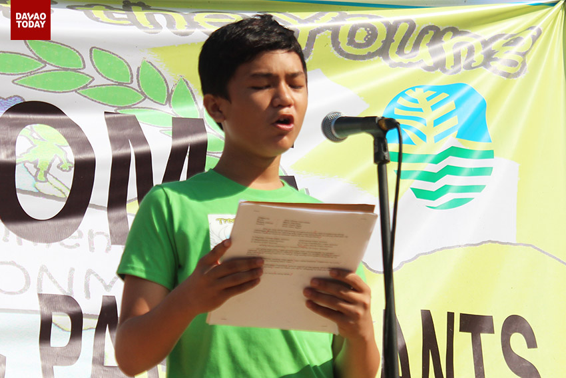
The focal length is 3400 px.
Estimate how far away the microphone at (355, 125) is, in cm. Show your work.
Edges: (321, 125), (399, 125)
Real span across the line of sight ~ 12.2 cm
Span in the image = 399 - 321 = 78 px
Distance from the camera = focal length * real span / span in the image = 3400 * 12.2 / 78 = 531.8 cm
